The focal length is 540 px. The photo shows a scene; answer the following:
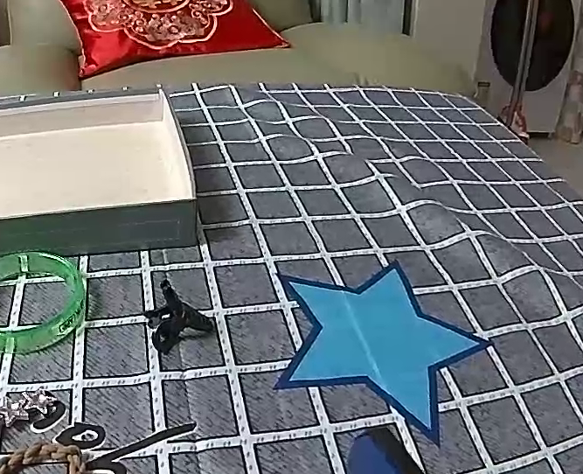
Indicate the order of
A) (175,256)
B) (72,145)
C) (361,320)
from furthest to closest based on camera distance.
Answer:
(72,145) > (175,256) > (361,320)

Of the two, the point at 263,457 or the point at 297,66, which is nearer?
the point at 263,457

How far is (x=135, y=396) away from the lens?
24.3 centimetres

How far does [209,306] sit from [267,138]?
0.749 feet

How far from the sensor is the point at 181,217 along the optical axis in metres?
0.33

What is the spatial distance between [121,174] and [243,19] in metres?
0.76

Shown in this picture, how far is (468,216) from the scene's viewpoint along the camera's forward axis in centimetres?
42.3

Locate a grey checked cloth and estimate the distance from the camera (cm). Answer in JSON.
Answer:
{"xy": [309, 211], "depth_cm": 39.8}

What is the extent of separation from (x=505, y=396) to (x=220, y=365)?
0.528ft

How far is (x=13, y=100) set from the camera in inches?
21.11

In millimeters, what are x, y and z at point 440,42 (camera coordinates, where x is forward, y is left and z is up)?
(1373, -437, 520)

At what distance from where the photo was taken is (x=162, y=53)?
95.5cm

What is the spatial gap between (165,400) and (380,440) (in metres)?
0.16

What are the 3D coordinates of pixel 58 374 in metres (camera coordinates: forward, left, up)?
(0.245, 0.115, -0.070)

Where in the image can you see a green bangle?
(25,300)

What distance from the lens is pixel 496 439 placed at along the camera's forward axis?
0.825 feet

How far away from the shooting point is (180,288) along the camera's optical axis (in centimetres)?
31.1

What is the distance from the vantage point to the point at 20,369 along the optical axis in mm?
243

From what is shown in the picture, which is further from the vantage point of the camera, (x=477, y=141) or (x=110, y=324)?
(x=477, y=141)
